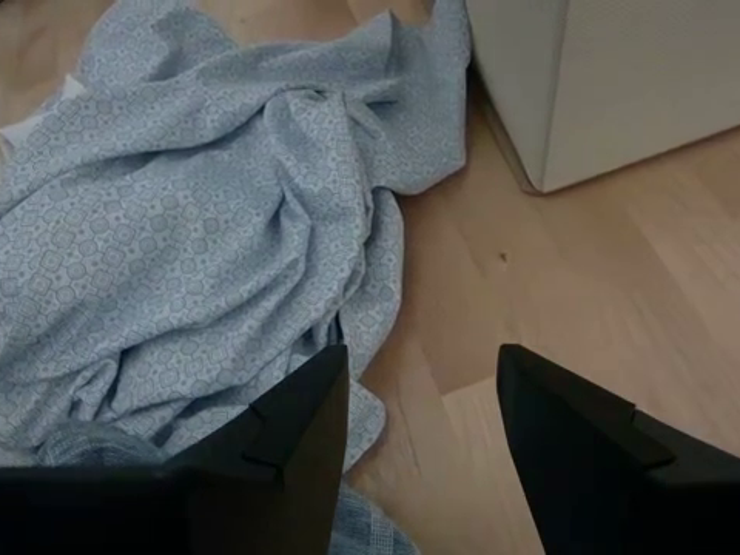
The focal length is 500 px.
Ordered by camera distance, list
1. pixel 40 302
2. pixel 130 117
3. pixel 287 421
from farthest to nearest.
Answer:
pixel 130 117 > pixel 40 302 > pixel 287 421

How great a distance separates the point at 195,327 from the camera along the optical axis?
0.219m

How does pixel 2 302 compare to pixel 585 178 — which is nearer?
pixel 2 302

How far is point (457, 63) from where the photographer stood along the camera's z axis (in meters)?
0.307

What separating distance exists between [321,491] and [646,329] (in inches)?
8.38

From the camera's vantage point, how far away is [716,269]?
9.63 inches

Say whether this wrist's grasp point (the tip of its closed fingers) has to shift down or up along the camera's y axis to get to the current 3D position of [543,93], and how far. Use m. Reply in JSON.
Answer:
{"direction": "up", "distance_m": 0.100}

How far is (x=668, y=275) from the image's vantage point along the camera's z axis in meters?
0.248

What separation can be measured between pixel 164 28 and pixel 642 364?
33.5 centimetres

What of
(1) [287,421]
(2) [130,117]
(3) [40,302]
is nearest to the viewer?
(1) [287,421]

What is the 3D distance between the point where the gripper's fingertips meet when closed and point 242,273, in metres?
0.142

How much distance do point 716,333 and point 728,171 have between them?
97mm

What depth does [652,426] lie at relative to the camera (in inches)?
2.68

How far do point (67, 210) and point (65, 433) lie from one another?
0.098 metres

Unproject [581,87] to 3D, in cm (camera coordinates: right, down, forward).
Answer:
(9.1, -8.1, 21.2)

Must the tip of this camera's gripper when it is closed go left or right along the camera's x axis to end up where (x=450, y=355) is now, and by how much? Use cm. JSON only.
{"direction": "right", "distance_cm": 3.0}

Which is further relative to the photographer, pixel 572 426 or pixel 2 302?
pixel 2 302

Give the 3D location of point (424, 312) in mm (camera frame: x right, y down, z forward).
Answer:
(29, 18, 266)

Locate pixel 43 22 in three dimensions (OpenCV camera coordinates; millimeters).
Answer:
(-324, -254, 493)

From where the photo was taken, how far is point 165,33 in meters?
0.312

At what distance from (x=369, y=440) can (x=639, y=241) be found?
0.173 metres

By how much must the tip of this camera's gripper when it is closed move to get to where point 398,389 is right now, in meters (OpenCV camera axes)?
(0.003, 0.037, 0.140)

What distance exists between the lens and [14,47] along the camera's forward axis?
0.482m

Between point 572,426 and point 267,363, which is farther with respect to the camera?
point 267,363

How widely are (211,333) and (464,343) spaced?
12.3 cm

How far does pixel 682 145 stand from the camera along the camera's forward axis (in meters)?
0.281

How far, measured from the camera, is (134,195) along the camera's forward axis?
23.4 centimetres
